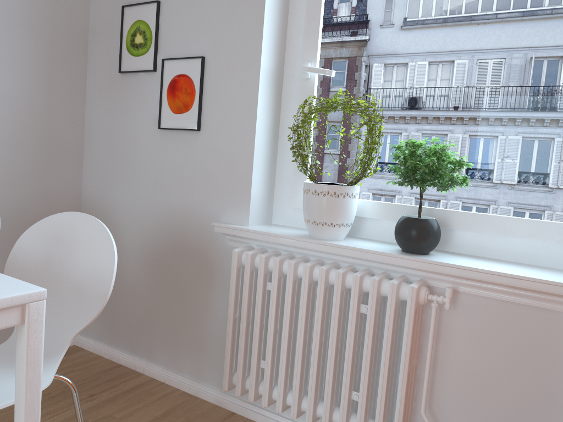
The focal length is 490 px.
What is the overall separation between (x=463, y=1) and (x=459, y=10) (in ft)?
0.10

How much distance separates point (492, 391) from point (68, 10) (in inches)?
97.5

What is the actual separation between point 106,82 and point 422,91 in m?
1.56

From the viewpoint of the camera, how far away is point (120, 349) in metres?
2.49

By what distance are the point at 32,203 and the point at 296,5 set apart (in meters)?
1.56

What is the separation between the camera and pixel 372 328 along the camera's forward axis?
5.31 feet

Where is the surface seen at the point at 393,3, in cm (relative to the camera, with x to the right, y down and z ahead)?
(48, -77, 185)

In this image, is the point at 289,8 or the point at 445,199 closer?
the point at 445,199

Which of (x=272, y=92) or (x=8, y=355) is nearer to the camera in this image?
(x=8, y=355)

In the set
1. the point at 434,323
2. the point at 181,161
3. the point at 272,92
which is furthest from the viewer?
the point at 181,161

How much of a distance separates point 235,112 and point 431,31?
2.68 ft

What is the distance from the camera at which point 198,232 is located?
219cm

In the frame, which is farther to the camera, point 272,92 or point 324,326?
point 272,92

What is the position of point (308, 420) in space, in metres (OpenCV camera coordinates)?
(0.15, 0.78, 1.76)

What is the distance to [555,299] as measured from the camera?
1.43 m

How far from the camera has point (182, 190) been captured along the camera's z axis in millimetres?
2228

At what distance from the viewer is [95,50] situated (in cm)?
252

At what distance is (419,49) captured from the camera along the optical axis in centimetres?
180

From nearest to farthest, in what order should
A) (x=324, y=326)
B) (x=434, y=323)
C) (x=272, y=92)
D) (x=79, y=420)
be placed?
(x=79, y=420) → (x=434, y=323) → (x=324, y=326) → (x=272, y=92)

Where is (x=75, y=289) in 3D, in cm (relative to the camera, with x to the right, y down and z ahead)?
(-59, 26, 150)

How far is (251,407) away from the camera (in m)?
2.05

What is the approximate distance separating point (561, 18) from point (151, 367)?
2197 mm

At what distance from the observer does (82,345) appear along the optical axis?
2.63 meters
